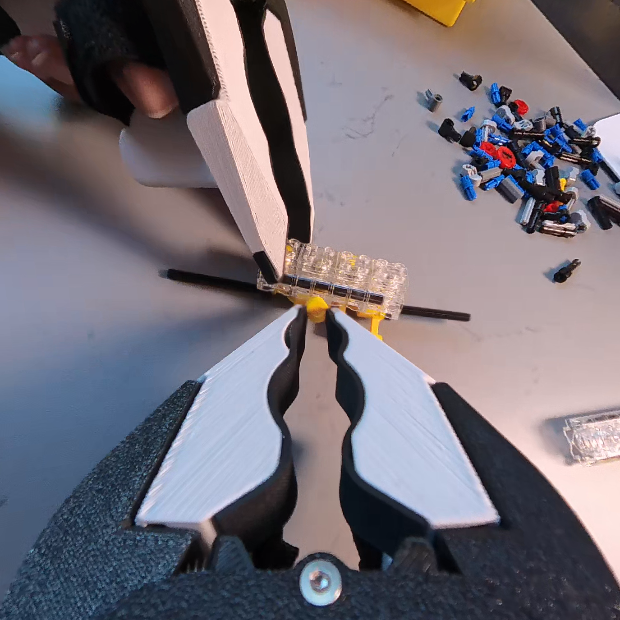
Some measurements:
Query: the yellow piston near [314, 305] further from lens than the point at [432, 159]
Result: no
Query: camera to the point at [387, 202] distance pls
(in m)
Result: 0.224 metres
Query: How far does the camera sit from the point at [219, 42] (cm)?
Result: 12.5 centimetres
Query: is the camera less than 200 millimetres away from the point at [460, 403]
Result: yes
